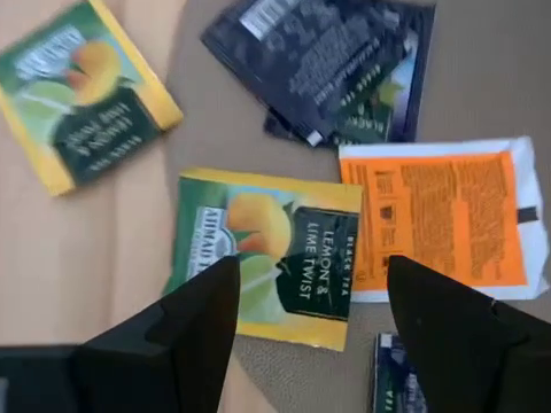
[request] Is it point (53, 367) or point (84, 281) that's closer to the camera?
[reply] Point (53, 367) is nearer.
[request] How far away does the yellow-green lemon packet @ (261, 270) sit from the point where this was shot? A rough figure will do.
[reply] It's 6 inches away.
[request] Now find how far point (318, 118) is from point (295, 280). A rough figure will do.
[reply] Roughly 3 inches in a straight line.
